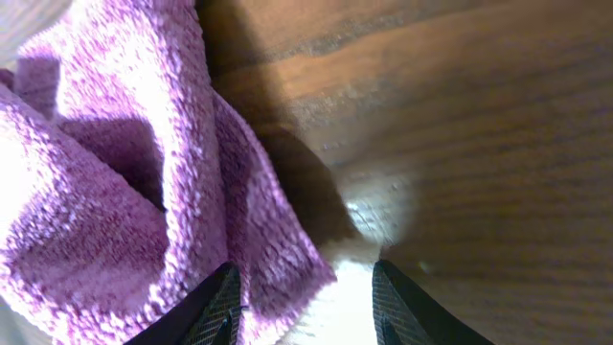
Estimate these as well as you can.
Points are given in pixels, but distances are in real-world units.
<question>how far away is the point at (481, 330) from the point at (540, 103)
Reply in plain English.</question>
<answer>roughly 2.4 inches</answer>
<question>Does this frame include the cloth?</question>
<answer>yes</answer>
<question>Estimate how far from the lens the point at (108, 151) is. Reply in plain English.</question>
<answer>4.8 inches or so.</answer>
